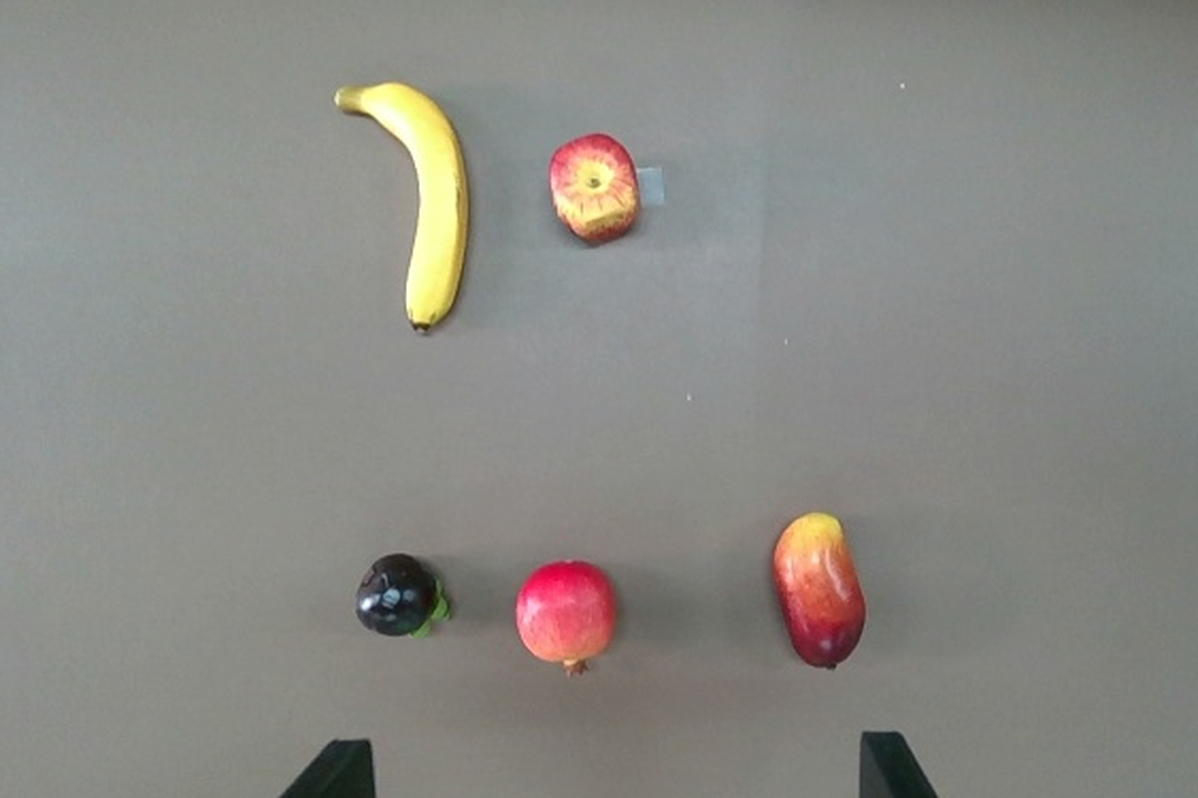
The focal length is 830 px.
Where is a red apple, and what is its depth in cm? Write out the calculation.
Pixel: (594, 184)
Opposite edges: (585, 137), (605, 241)
Apparent size = sqrt((605 - 585)**2 + (241 - 137)**2) = 106 px
Real size ~ 7.5 cm
Depth = focal length * real size / apparent size = 830 * 7.5 / 106 = 58.7 cm
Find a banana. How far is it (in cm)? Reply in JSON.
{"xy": [396, 105], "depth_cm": 61.4}
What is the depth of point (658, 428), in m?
0.67
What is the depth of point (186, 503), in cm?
66.1
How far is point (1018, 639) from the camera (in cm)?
69.0
